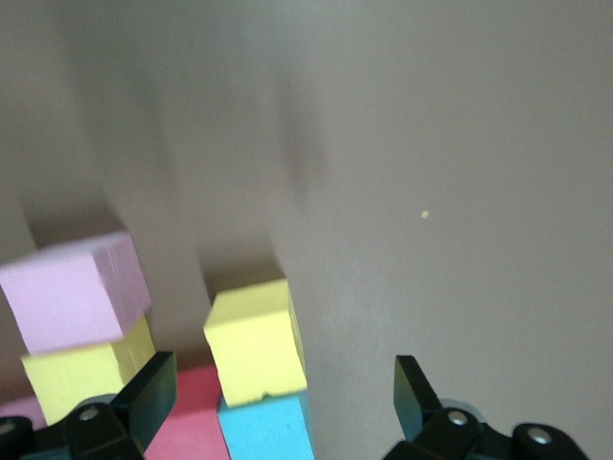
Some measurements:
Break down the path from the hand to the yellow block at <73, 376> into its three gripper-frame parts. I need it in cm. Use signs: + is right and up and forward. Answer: -14.6, -3.9, 7.6
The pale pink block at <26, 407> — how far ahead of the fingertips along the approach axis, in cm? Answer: 13.1
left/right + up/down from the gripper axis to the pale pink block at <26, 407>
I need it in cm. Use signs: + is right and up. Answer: -22.2, -9.2
